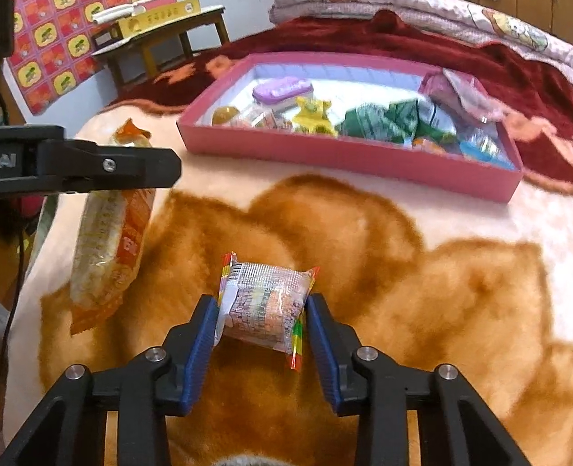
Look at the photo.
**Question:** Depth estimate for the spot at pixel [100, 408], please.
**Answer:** ~56 mm

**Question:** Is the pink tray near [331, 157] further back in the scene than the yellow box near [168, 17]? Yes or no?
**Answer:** no

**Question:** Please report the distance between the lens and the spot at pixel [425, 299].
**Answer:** ~132 mm

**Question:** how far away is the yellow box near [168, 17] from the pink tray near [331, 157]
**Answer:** ~1327 mm

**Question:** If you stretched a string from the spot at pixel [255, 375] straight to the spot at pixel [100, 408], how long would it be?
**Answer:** ~77 mm

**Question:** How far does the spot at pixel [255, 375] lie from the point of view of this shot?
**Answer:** ~120 mm

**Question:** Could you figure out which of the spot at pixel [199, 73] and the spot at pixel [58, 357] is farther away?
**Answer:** the spot at pixel [199, 73]

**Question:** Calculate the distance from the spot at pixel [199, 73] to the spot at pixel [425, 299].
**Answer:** ~405 mm

